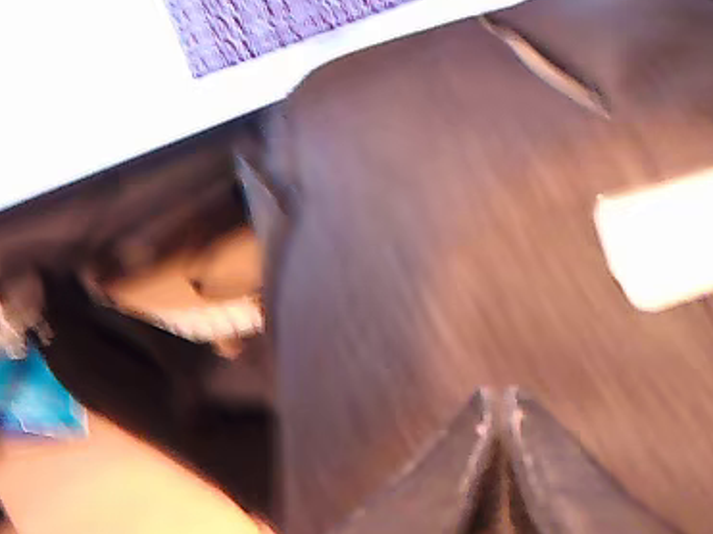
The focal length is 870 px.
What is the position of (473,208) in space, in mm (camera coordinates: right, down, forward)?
(41, -20, 300)

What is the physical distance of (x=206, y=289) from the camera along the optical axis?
0.623 metres

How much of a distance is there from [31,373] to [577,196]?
37.8cm

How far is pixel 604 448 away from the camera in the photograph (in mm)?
241

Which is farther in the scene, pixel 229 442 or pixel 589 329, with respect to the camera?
pixel 229 442

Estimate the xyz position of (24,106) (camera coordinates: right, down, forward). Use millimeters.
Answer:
(-183, -90, 510)

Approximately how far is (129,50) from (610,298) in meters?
0.356

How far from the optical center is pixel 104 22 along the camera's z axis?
19.99 inches

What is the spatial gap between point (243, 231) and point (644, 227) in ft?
1.425

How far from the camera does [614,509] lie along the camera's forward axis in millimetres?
90

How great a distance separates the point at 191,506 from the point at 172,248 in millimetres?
249

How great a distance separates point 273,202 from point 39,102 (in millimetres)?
202

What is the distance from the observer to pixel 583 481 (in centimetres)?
9.7

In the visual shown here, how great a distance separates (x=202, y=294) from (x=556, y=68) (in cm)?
33.5

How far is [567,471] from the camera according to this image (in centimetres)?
10.0

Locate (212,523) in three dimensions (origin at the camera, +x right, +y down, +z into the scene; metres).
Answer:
(-0.071, 0.129, 0.460)

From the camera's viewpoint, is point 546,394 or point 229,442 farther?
point 229,442

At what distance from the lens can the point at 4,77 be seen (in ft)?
1.640

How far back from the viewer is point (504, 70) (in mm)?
374

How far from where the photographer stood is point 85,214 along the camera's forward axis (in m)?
0.649

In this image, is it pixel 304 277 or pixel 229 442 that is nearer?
pixel 304 277
